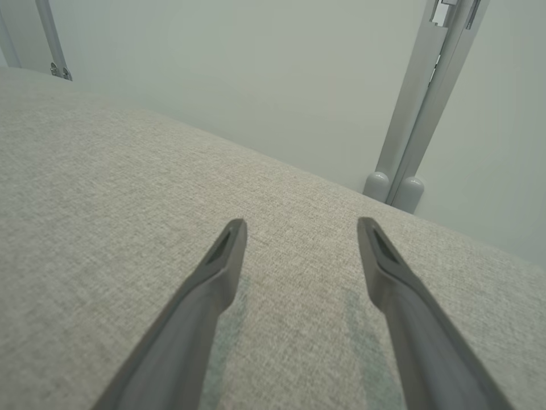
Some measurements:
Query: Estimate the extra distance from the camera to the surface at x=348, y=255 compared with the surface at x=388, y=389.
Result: 4.7 centimetres
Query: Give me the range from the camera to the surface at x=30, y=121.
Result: 22.5 centimetres
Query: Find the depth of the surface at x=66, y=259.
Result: 11.7 centimetres
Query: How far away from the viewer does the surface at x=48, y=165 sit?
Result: 17.2 centimetres
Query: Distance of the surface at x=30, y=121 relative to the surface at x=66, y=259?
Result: 17.6 centimetres
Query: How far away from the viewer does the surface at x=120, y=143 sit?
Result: 20.7 centimetres
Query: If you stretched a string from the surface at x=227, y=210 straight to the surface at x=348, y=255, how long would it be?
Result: 6.7 centimetres
